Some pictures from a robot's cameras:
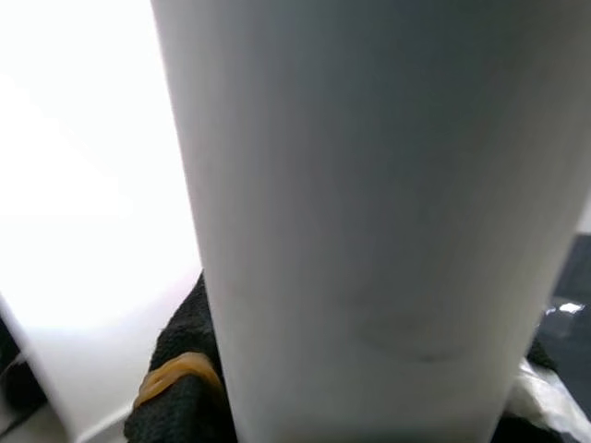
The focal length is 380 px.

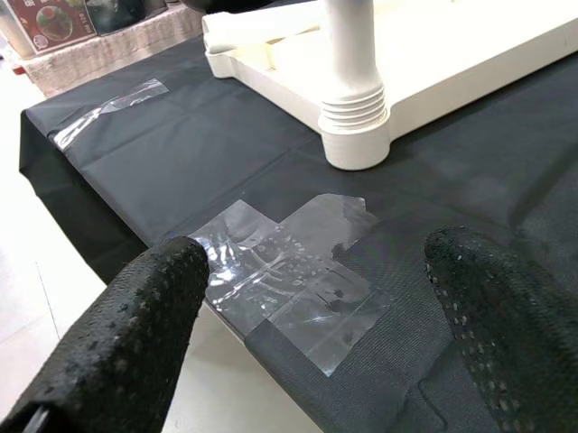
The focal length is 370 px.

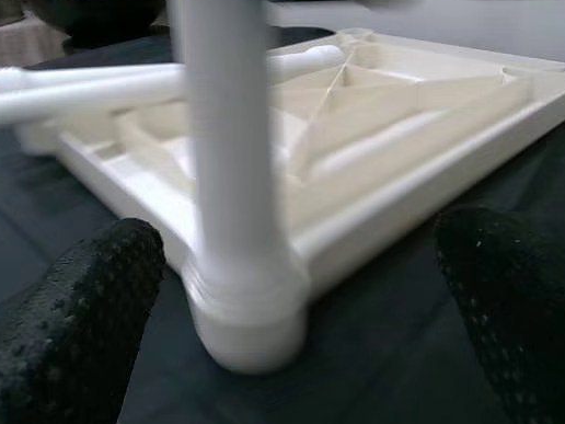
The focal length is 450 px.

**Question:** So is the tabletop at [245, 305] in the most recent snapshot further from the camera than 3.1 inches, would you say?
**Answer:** yes

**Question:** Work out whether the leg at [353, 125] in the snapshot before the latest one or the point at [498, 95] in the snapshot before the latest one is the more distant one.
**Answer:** point at [498, 95] in the snapshot before the latest one

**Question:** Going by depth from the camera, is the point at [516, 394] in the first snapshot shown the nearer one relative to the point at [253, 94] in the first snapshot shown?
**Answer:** no

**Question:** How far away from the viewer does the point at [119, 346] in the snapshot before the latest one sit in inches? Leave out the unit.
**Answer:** 2.3

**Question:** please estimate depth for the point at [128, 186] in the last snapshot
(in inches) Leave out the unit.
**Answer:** 9.5

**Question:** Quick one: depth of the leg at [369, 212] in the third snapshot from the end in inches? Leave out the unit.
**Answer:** 1.6

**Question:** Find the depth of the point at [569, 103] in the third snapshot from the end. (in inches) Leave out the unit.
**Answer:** 1.5

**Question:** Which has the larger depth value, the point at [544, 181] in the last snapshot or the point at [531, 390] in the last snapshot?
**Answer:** point at [544, 181] in the last snapshot

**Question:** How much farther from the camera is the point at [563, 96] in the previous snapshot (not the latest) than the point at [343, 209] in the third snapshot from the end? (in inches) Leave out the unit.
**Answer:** 10.5

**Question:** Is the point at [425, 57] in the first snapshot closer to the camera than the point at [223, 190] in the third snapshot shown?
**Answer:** yes

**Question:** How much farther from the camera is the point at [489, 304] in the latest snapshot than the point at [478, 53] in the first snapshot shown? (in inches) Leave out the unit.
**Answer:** 1.8

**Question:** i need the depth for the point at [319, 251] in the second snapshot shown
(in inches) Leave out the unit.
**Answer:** 9.3

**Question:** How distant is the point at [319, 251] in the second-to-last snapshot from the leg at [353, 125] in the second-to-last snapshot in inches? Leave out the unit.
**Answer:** 3.8

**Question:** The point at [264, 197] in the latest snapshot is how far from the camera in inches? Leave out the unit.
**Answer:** 5.9

